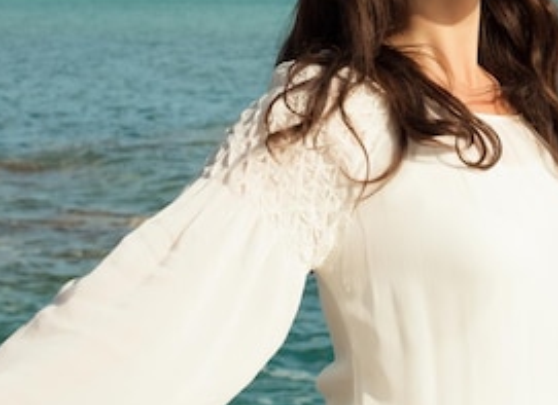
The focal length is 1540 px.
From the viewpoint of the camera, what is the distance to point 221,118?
35086 millimetres

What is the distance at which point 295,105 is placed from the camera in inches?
84.6

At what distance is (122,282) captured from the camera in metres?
2.04

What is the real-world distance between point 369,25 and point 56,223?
16806 millimetres

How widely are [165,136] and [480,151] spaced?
2894 centimetres

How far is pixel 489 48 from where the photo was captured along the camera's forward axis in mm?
2676

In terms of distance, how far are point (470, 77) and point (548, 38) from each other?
1.03 feet

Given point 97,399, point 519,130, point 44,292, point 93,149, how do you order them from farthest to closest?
point 93,149 → point 44,292 → point 519,130 → point 97,399

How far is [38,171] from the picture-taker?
24.5 meters

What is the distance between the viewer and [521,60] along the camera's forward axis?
268cm

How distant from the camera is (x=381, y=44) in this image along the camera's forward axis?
232 cm

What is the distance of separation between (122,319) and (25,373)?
14cm

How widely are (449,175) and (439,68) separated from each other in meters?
0.31

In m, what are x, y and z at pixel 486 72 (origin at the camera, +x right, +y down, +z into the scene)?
(0.35, -0.22, 2.58)

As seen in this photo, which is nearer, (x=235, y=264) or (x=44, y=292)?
(x=235, y=264)

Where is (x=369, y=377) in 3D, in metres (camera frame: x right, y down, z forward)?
(0.13, 0.24, 2.15)

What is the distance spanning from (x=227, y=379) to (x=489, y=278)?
15.1 inches

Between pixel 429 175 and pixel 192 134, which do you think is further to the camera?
pixel 192 134

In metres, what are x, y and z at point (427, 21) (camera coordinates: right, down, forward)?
(0.23, -0.28, 2.38)

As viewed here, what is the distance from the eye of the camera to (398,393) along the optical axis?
83.9 inches

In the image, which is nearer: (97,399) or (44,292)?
(97,399)

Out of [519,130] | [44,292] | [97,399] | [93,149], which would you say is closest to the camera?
[97,399]

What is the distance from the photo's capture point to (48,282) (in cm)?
1521
